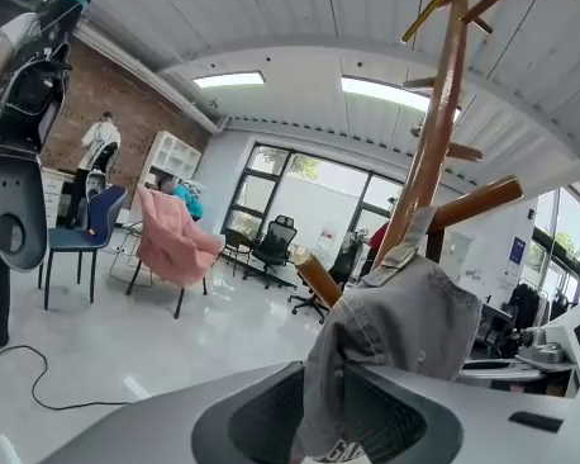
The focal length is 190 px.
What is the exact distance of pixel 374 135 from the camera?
2.82m

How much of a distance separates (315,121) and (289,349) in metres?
3.46

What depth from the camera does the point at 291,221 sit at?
339.1cm

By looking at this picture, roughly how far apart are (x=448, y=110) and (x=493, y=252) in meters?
3.73

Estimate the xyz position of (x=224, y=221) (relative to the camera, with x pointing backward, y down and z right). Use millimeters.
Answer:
(-4195, -252, -1421)

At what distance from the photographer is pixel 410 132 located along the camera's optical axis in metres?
1.83

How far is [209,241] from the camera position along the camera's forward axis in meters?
1.82

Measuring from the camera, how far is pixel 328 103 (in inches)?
102.59

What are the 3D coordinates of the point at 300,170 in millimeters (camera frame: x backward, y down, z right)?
(-3865, -1249, 197)

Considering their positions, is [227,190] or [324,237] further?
[227,190]

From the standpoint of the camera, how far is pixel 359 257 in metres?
1.99

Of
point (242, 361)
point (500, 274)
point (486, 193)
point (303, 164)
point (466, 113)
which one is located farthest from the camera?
point (303, 164)

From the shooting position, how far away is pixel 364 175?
11.038ft

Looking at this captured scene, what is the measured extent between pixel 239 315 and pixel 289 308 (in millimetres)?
752

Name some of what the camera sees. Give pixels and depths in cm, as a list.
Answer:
- slanted peg (478, 202): 9.9 cm

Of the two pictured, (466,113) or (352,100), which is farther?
(352,100)

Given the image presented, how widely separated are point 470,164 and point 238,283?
12.658 ft

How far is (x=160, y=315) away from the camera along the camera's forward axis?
125.9 centimetres
